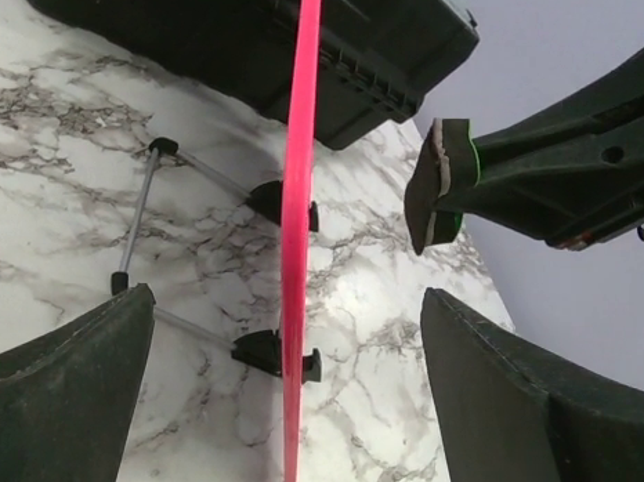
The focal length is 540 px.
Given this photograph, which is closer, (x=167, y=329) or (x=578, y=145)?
(x=578, y=145)

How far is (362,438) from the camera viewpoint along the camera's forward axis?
444 millimetres

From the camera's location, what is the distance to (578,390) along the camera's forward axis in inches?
3.20

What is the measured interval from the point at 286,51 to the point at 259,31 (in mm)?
40

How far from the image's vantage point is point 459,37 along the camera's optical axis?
1.804ft

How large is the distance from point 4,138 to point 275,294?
0.747 feet

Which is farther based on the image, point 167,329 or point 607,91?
point 167,329

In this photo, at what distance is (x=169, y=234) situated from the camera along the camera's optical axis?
0.393 metres

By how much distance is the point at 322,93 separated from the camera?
54.6cm

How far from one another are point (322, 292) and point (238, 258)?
0.100 metres

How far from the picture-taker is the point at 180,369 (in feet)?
1.125

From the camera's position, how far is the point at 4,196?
0.309 meters

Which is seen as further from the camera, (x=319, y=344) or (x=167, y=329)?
(x=319, y=344)

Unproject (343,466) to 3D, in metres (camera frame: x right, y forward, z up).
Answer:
(0.016, 0.412, -0.171)

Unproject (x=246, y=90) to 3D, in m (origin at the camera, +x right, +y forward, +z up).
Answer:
(-0.076, 0.544, 0.152)

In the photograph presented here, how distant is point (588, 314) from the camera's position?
2.658 feet

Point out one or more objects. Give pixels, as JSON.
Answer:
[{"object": "thin wire stand", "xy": [140, 214]}]

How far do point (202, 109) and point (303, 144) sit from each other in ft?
1.272
